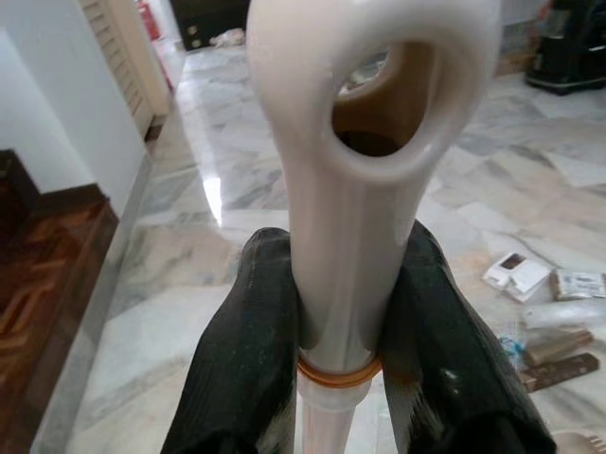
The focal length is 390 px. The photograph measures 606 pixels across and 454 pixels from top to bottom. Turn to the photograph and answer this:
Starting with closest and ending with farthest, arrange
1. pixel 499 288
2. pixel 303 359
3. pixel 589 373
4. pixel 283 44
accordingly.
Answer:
1. pixel 283 44
2. pixel 303 359
3. pixel 589 373
4. pixel 499 288

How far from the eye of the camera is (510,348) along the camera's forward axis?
2.807 feet

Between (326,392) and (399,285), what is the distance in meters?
0.04

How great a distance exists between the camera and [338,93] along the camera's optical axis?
65mm

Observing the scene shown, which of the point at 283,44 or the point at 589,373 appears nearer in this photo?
the point at 283,44

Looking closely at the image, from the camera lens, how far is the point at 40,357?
0.87m

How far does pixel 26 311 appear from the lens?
0.96 m

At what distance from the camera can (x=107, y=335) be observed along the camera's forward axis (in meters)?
1.10

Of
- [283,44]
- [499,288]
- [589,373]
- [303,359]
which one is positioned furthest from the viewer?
[499,288]

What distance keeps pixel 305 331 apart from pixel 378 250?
2.6 centimetres

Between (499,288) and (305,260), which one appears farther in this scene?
(499,288)

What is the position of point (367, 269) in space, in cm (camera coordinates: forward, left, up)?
(6.6, -1.0, -0.7)

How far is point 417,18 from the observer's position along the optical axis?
0.224 feet

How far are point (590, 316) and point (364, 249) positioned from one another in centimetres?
106.8

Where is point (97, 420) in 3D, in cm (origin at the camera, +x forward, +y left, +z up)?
(91.2, 49.8, -46.2)

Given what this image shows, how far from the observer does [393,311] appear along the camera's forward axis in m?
0.07

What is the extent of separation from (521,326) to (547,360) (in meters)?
0.10

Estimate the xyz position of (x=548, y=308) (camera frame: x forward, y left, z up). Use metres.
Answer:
(0.923, -0.577, -0.199)

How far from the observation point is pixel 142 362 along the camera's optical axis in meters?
1.01

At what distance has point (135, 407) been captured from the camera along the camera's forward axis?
0.92m

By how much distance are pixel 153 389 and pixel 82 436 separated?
0.17 meters

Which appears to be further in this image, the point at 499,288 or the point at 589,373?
the point at 499,288

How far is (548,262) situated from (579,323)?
218 mm
